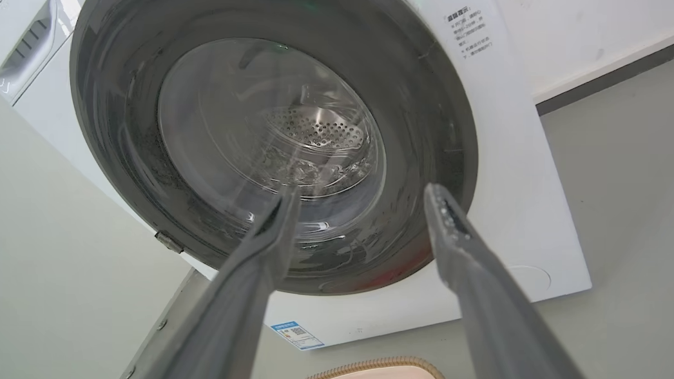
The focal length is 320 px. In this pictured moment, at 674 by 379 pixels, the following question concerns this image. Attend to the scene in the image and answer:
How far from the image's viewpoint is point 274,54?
36.3 centimetres

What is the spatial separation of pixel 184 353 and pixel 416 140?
0.290 meters

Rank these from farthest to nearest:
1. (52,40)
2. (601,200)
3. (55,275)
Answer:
(55,275)
(601,200)
(52,40)

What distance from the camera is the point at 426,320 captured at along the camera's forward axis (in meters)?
0.609

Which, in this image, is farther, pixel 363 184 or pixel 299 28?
pixel 363 184

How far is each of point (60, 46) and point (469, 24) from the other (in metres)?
0.478

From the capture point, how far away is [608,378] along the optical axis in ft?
1.359

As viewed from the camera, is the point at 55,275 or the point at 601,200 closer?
the point at 601,200

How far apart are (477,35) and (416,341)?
577 mm

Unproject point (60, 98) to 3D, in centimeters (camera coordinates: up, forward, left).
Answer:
(11.9, 42.1, 36.2)

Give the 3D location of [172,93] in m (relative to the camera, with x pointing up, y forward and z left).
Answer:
(0.118, 0.395, 0.201)

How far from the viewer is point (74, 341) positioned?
3.618 feet

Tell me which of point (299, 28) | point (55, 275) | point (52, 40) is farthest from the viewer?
point (55, 275)

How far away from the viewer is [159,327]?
1.296 metres

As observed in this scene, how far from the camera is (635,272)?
1.567 ft

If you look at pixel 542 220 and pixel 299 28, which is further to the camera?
pixel 542 220

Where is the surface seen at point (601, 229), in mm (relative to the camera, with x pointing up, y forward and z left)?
(-76, 556, -494)

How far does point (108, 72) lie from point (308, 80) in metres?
0.224

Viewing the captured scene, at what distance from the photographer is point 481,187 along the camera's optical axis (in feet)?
1.273

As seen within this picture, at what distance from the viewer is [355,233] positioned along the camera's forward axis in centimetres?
46.3

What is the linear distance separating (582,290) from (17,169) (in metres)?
1.503

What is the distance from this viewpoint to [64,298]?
42.67 inches

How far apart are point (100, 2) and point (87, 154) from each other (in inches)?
9.49
